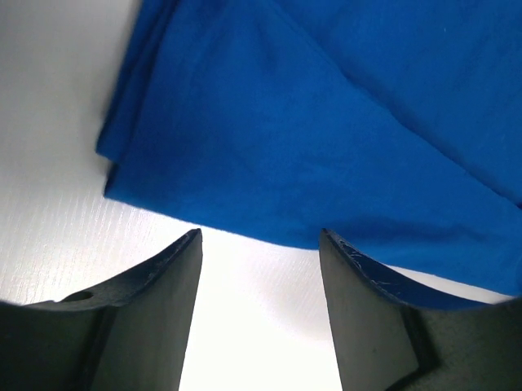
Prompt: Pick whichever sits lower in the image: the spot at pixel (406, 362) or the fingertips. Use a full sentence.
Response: The spot at pixel (406, 362) is lower in the image.

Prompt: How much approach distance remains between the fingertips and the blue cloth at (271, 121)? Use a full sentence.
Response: The axial distance from the jaws to the blue cloth at (271, 121) is 5.7 centimetres.

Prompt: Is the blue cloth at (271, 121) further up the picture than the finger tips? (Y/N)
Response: Y.

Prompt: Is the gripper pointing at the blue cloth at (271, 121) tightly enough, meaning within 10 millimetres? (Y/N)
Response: N.

